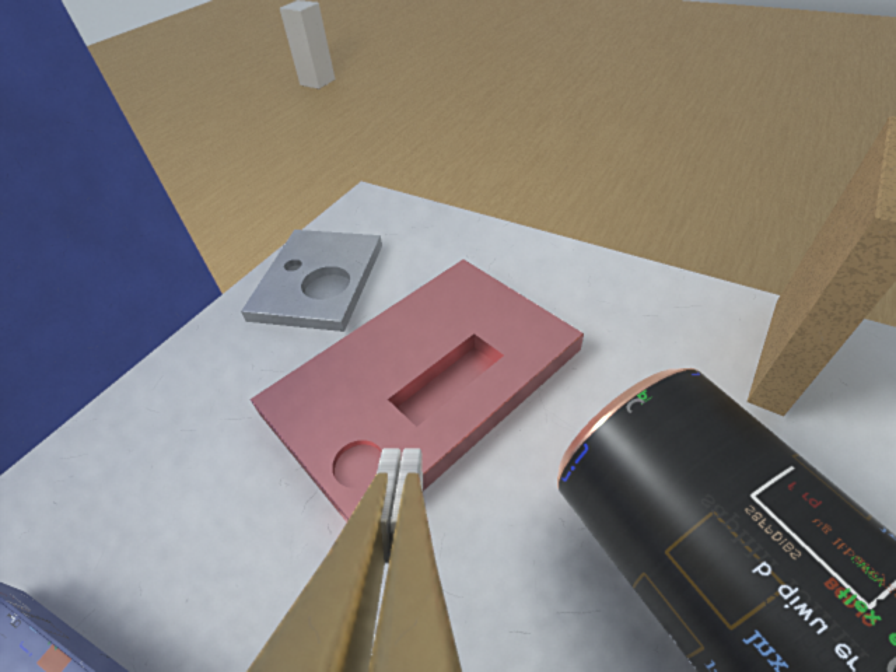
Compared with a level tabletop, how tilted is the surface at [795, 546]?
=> approx. 11°
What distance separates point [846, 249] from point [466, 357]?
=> approx. 7 inches
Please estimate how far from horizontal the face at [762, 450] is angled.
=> approx. 17°
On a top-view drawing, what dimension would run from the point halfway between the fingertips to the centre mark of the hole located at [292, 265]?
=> approx. 8 inches
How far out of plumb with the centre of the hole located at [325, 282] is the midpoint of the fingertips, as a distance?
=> approx. 7 inches
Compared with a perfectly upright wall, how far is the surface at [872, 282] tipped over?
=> approx. 0°
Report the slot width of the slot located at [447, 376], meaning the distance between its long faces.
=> approx. 1 inch
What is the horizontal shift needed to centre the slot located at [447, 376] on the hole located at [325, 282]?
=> approx. 5 inches
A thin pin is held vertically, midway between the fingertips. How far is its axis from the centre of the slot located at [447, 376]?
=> approx. 3 inches
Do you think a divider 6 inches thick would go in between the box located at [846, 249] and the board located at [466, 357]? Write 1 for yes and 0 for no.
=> 0
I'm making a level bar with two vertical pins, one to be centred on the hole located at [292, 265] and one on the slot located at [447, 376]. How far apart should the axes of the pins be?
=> approx. 6 inches
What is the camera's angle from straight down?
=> approx. 42°
